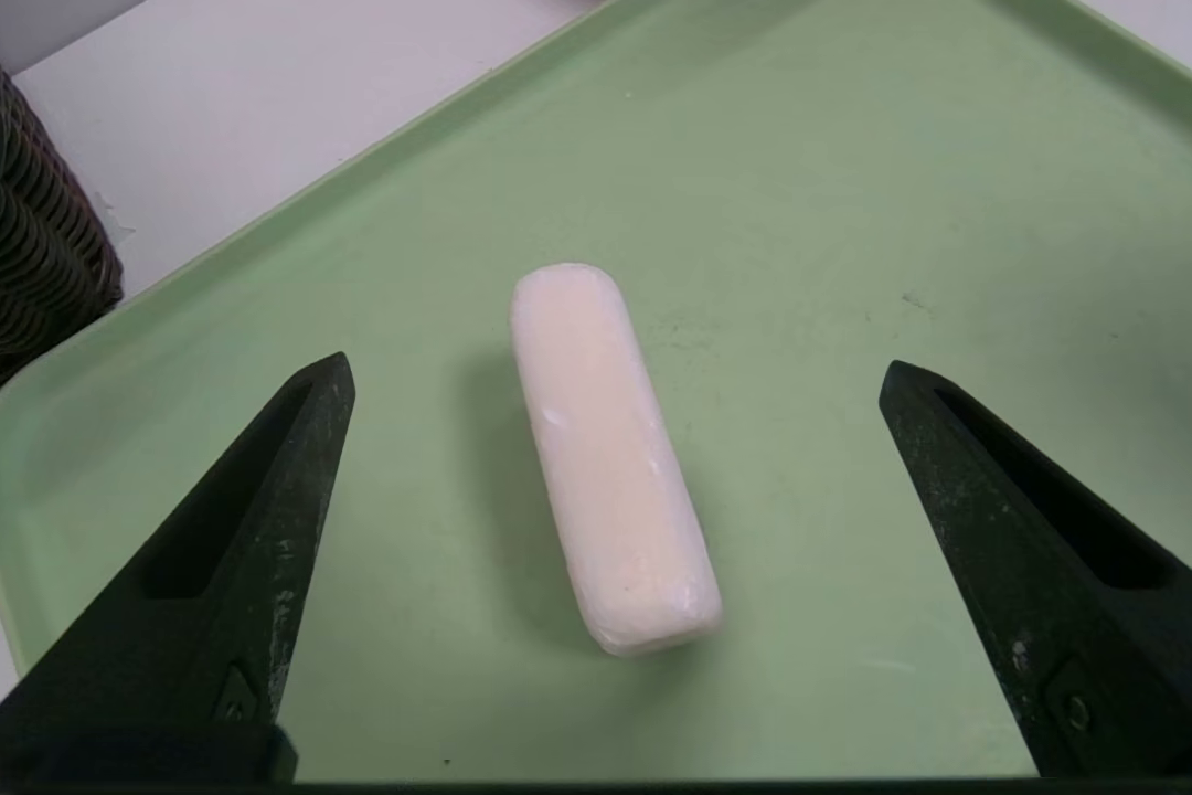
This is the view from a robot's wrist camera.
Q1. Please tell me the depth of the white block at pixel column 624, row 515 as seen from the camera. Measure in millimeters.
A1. Approximately 137mm.

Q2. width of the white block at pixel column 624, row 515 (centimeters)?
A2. Probably around 2.6cm.

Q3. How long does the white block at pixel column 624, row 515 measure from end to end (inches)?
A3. I'd put the white block at pixel column 624, row 515 at 3.3in.

